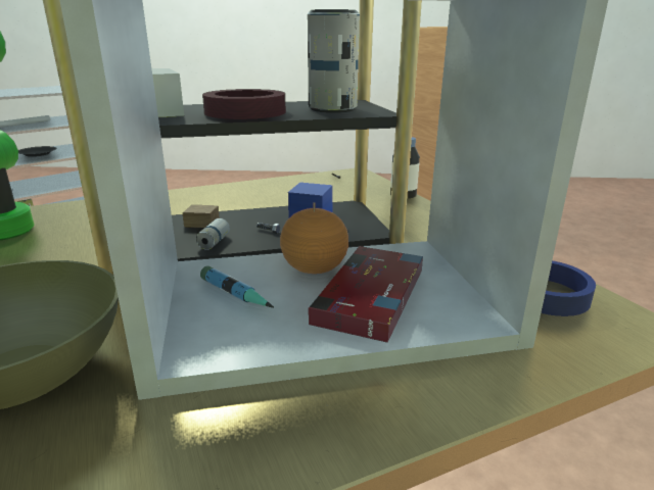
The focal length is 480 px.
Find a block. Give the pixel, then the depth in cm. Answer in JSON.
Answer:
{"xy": [200, 215], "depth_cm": 69.7}

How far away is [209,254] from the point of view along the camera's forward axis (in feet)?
2.038

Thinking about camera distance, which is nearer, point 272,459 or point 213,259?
point 272,459

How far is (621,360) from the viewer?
1.469 feet

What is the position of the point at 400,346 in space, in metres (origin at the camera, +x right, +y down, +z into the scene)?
(0.066, 0.092, 0.437)

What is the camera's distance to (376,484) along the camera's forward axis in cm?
33.6

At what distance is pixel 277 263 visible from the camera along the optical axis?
0.591 metres

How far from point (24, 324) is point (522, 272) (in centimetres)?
47.9

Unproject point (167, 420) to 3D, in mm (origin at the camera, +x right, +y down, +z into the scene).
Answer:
(-125, 137, 377)

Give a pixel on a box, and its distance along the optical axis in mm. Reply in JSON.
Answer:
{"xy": [367, 294], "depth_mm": 483}

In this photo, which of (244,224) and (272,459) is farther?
(244,224)

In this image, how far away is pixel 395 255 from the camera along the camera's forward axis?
22.29 inches

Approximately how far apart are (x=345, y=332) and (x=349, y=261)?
0.377 ft

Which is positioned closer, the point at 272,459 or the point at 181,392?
the point at 272,459

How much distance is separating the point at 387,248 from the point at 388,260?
0.269 ft

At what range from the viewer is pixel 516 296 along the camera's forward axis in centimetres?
45.6

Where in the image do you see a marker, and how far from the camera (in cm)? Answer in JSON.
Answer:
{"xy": [233, 286], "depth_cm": 50.9}

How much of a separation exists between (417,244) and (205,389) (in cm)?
34.9

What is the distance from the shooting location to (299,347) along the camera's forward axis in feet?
1.428

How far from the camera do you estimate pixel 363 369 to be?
0.434 metres
